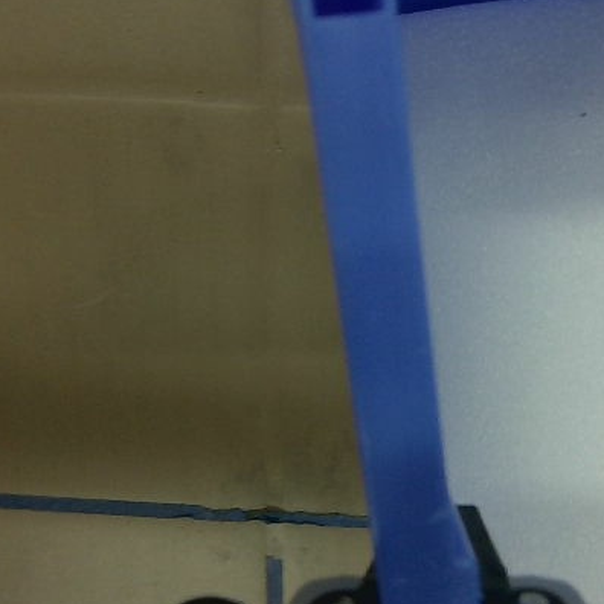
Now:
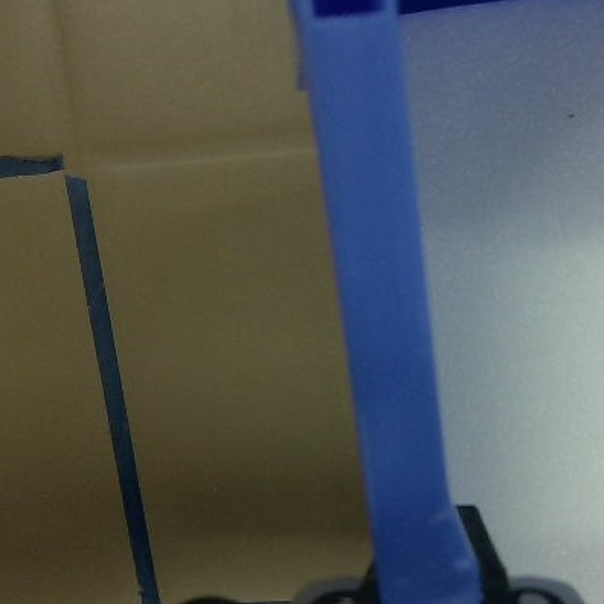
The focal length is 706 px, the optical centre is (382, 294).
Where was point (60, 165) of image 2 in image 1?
out of view
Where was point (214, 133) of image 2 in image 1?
out of view
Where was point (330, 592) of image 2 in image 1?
on the gripper
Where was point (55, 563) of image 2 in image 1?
out of view
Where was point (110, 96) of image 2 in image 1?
out of view
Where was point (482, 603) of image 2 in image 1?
on the gripper
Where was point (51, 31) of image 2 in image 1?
out of view
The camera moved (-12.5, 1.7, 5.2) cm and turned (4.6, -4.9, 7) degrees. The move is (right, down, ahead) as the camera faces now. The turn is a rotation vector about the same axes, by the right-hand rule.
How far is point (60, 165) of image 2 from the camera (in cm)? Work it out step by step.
Match in image 1: out of view, so can't triangulate
Estimated depth ≈ 33.7 cm
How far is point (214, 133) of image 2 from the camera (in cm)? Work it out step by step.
Match in image 1: out of view, so can't triangulate
Estimated depth ≈ 32.8 cm
